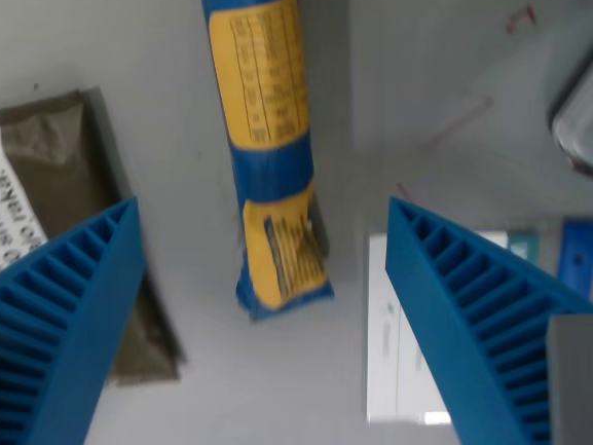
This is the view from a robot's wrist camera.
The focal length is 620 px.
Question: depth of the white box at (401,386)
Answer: 30.8 centimeters

